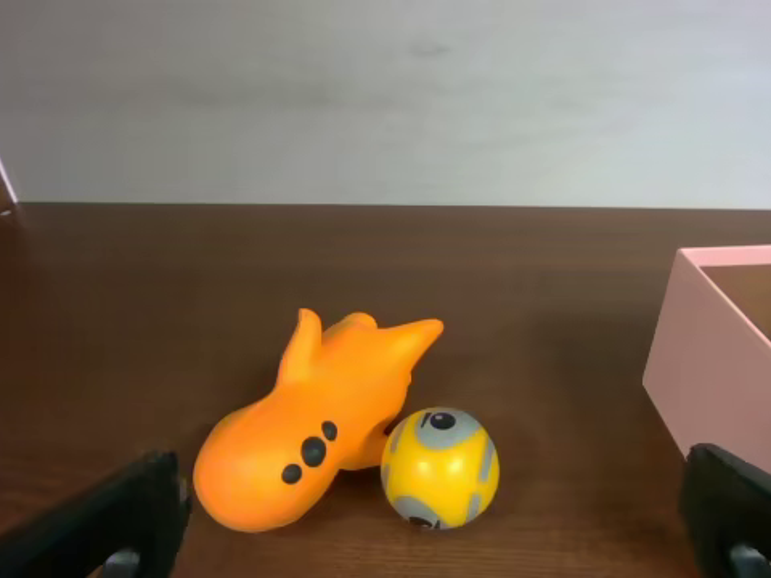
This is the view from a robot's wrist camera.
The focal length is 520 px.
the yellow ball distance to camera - 23 centimeters
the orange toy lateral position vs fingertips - left 6 centimeters
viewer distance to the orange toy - 25 centimeters
